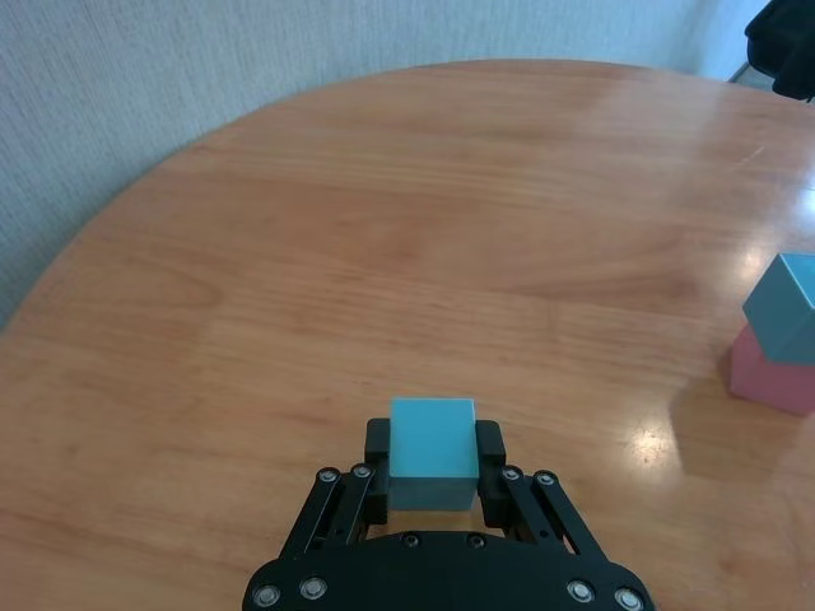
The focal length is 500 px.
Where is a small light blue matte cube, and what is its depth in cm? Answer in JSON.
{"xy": [434, 451], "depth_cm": 16.7}
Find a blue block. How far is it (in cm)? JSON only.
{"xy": [779, 308], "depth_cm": 18.4}
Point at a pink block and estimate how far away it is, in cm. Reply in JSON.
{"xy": [785, 387], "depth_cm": 19.9}
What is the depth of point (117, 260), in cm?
28.4
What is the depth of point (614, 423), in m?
0.207
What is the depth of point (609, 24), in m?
0.857
